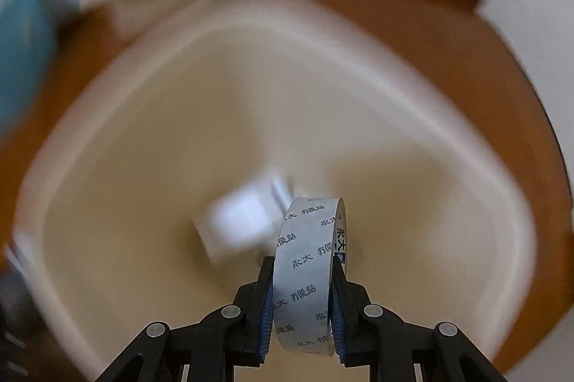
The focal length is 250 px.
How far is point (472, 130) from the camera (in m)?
0.41
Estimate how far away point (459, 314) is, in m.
0.32
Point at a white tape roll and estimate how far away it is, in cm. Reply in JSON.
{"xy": [309, 269], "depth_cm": 10.3}
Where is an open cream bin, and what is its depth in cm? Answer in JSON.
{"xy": [143, 209], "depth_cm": 31.9}
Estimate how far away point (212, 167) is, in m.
0.34
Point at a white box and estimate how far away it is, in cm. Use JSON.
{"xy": [239, 225], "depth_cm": 32.8}
